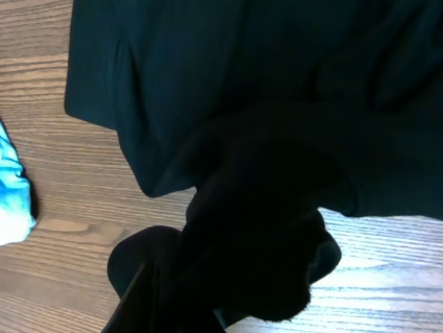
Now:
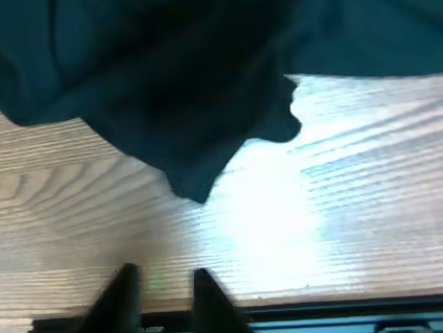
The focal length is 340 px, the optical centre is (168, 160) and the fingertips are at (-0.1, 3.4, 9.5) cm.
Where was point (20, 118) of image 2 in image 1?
[147, 189]
